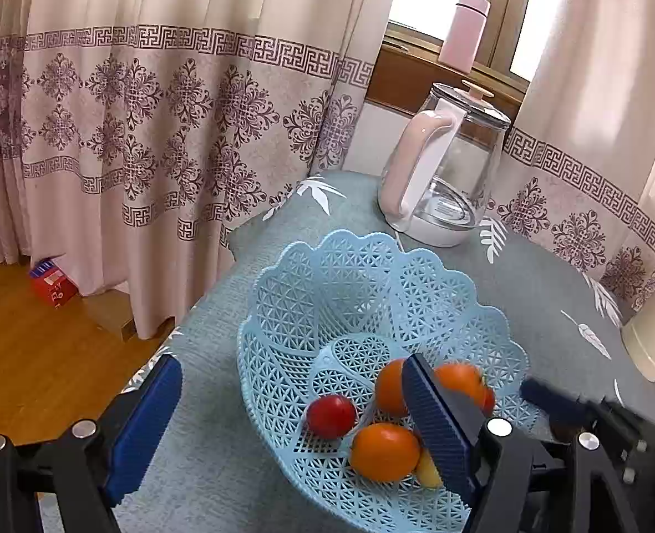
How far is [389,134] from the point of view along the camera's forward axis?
61.2 cm

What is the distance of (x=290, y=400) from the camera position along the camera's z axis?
0.197 m

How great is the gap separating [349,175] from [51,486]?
1.726 ft

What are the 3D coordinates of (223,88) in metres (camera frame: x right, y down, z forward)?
(-0.189, -0.340, 0.566)

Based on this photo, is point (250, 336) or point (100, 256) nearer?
point (250, 336)

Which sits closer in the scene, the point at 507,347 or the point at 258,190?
the point at 507,347

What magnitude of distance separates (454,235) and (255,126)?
0.397m

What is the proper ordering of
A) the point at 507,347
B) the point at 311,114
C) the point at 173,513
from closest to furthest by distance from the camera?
1. the point at 173,513
2. the point at 507,347
3. the point at 311,114

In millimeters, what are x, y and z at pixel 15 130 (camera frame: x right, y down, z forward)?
(-1012, -464, 703)

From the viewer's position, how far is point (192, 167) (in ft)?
2.038

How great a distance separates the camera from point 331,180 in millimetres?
492

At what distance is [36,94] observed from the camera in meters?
0.597

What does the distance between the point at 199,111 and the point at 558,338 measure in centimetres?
67.7

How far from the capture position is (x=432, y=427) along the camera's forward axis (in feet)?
0.286

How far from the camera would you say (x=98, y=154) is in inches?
27.29

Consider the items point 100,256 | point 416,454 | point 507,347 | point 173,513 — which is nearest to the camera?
point 173,513

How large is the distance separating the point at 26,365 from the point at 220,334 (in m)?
1.026

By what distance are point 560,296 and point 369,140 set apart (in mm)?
442

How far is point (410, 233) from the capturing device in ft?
1.416

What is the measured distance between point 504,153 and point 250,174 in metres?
0.474

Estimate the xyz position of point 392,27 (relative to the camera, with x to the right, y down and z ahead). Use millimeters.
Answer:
(161, -527, 616)

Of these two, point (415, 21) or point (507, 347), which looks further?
point (415, 21)

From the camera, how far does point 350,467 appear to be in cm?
18.1
